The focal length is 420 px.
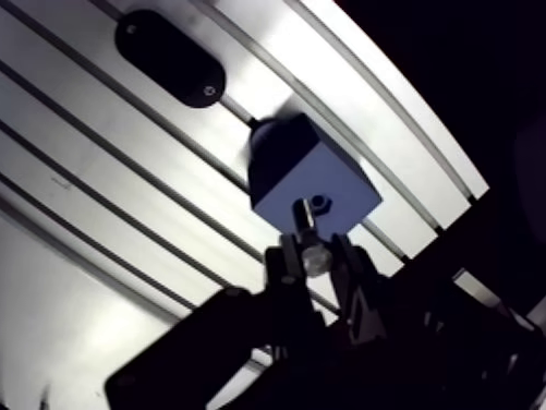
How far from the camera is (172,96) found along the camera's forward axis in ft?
1.10

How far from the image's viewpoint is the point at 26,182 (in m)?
0.36

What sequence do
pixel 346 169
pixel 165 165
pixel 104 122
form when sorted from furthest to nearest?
pixel 165 165 > pixel 104 122 > pixel 346 169

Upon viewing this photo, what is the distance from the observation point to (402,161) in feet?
1.27

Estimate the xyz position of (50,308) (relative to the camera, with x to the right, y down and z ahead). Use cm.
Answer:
(-25.5, 12.0, 42.3)

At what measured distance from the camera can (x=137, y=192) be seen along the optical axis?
1.235ft

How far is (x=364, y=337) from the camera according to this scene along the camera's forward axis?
0.13 metres

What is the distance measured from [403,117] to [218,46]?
18.1 centimetres

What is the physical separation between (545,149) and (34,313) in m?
1.16

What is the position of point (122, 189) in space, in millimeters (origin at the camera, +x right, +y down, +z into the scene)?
(-140, -15, 373)

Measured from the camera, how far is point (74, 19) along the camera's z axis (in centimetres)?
29.2

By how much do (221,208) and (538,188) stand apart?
979 millimetres

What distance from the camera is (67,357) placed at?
46.5cm

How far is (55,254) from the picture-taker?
389 millimetres

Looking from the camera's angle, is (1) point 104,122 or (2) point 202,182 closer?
(1) point 104,122

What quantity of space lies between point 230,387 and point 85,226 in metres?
0.28

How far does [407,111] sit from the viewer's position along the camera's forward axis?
0.36m

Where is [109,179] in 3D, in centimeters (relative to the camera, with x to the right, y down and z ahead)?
(-15.1, -2.4, 36.6)

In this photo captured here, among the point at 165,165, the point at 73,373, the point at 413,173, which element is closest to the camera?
the point at 165,165

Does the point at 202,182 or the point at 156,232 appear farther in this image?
the point at 156,232

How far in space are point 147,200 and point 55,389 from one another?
35.2cm

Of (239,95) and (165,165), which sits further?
(165,165)

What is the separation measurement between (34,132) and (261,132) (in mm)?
208
